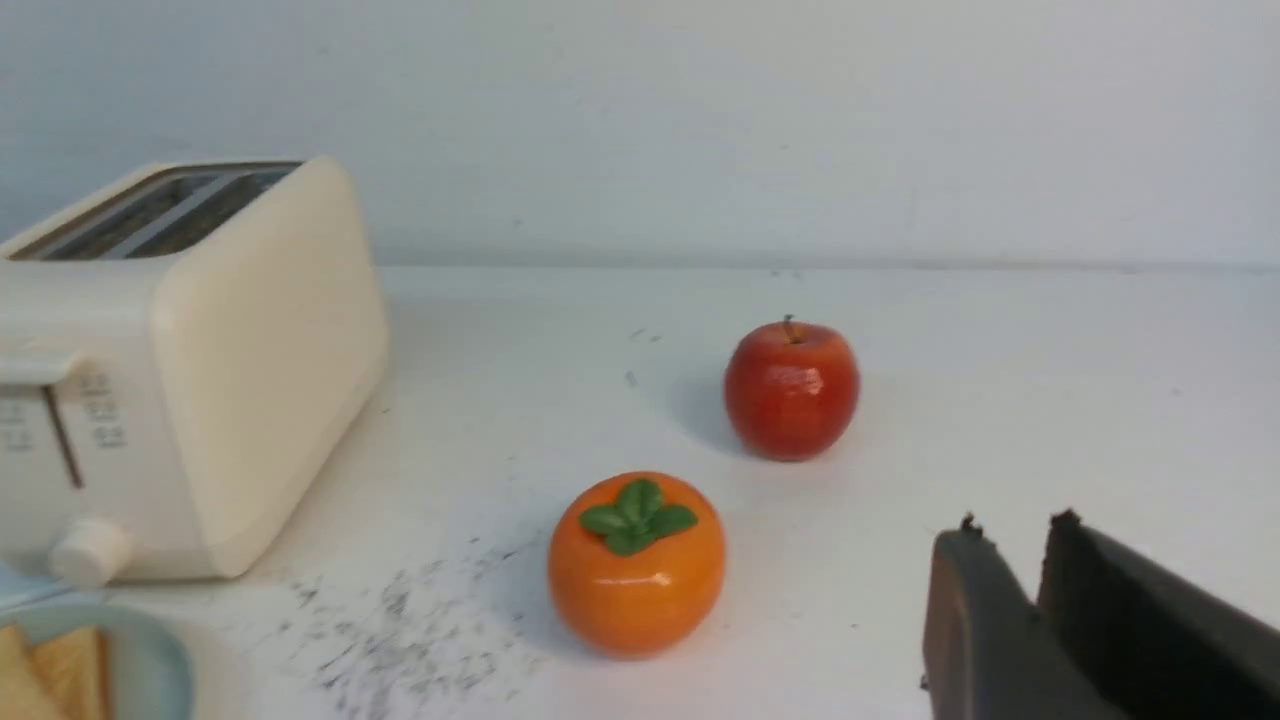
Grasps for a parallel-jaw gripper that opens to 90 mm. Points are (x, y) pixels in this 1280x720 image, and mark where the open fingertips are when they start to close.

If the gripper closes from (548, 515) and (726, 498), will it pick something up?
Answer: No

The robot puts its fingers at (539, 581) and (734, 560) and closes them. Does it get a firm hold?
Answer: Yes

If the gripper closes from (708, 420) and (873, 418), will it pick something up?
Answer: No

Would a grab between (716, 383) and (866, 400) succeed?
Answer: Yes

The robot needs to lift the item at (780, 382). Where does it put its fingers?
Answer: [[712, 388], [870, 390]]

